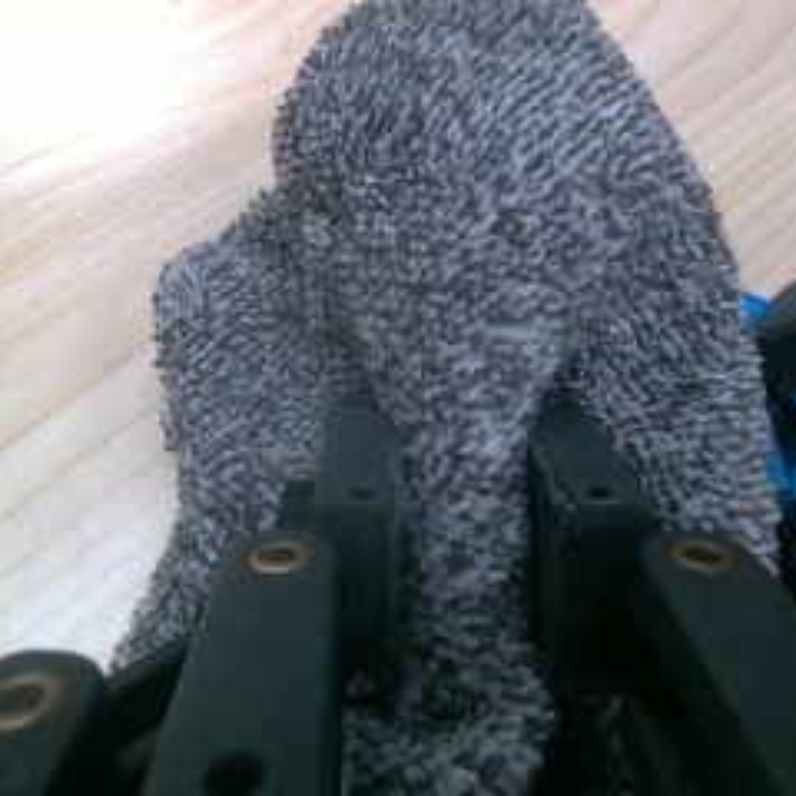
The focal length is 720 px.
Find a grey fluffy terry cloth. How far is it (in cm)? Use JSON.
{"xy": [475, 260], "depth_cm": 7.7}
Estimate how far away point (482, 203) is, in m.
0.077
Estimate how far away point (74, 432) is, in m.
0.138
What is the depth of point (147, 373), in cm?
14.6
